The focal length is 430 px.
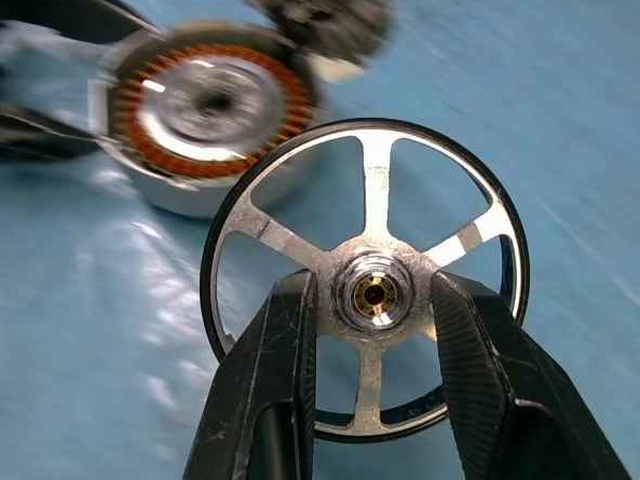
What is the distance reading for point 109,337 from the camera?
167 mm

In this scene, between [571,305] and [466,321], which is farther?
[571,305]

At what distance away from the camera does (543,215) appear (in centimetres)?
19.6

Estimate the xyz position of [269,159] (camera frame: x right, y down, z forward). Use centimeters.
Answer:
(-1.2, -1.9, 9.9)

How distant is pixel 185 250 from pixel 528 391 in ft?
0.498

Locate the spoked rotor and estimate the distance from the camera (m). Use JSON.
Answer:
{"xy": [366, 275], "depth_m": 0.099}

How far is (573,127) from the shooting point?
0.222 m

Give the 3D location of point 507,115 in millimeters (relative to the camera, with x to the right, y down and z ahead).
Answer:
(100, -66, 224)

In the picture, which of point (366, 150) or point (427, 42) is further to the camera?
point (427, 42)

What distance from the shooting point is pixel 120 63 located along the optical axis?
17.9 centimetres

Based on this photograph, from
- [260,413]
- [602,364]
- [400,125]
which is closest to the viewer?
[260,413]

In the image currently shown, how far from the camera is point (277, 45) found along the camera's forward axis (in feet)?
0.628

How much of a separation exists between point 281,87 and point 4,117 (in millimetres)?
113

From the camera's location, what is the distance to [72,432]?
0.487 ft

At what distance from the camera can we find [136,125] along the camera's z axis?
17.4 centimetres

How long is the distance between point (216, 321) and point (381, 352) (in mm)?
40

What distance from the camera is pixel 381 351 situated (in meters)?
0.100

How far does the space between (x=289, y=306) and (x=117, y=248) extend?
0.444 ft
